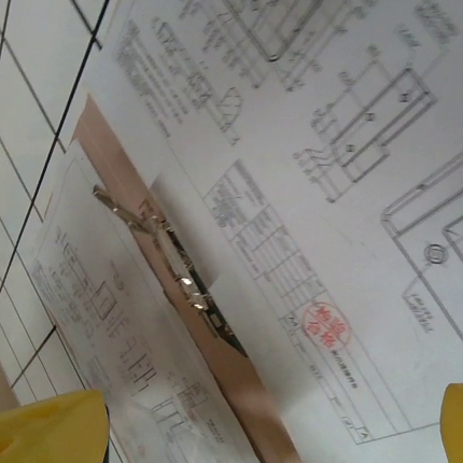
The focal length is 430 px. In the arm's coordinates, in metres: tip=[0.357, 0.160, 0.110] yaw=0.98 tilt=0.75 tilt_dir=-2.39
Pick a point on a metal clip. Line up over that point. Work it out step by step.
Metal clip: pixel (177, 272)
Spot straight below the gripper: (438, 285)
Offset right in the image ≈ -0.157 m
Offset up in the image ≈ -0.030 m (measured in the arm's xy plane; from this camera angle, the point appears above the landing spot)
Image right, in the arm's axes = (cos(yaw), sin(yaw)) = (cos(0.98), sin(0.98)) = (0.557, 0.830)
Image up, in the arm's axes = (-sin(yaw), cos(yaw)) = (-0.830, 0.557)
Move = offset right · image right + offset up · image up = -0.157 · (0.557, 0.830) + (-0.030) · (-0.830, 0.557) = (-0.063, -0.147) m
New position = tip + move = (0.357, 0.160) + (-0.063, -0.147) = (0.294, 0.013) m
Distance to move = √((-0.063)² + (-0.147)²) = 0.160 m
Lined up already (within 0.02 m)? 0.160 ≥ 0.02, so no
